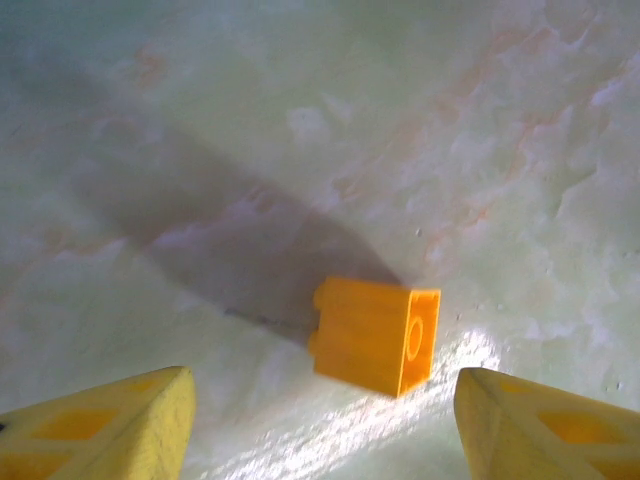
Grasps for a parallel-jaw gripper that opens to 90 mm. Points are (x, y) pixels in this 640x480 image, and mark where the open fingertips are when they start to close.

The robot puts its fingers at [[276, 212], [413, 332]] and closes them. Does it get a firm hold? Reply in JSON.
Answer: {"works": false, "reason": "slips"}

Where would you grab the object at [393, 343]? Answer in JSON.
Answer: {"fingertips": [[362, 406], [383, 248]]}

